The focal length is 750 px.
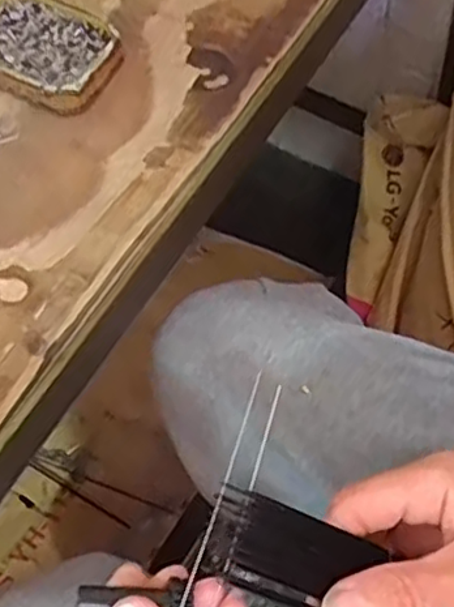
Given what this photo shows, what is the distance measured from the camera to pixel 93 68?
0.43 meters

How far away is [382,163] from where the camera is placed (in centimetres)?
97.8

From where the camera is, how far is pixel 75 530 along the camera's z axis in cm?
105.1

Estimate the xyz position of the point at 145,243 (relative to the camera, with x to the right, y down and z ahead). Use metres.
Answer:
(-0.043, -0.031, 0.405)

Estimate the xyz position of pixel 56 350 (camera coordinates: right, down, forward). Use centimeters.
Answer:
(-8.4, 2.4, 38.3)

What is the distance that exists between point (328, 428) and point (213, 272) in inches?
31.88

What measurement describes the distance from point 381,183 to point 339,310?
1.561 ft

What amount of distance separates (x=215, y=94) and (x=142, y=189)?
7.2 centimetres

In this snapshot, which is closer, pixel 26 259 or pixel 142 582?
pixel 142 582

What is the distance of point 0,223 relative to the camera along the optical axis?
417mm

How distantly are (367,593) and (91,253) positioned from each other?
0.22 metres

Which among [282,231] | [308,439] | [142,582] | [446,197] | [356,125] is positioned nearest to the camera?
[142,582]

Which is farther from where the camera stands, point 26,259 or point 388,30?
point 388,30

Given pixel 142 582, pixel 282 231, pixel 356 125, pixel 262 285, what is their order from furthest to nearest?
pixel 282 231 → pixel 356 125 → pixel 262 285 → pixel 142 582

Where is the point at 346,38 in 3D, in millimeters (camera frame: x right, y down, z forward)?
(155, -341, 982)

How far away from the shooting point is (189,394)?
450mm

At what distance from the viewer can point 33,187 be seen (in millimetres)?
425

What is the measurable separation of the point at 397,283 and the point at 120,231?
617 millimetres

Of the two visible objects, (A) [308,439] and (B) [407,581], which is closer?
(B) [407,581]

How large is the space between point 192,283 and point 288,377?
80.5 cm

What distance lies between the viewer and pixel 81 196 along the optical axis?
1.369 feet

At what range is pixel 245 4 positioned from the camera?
460 millimetres

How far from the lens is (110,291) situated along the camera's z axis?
0.40 m
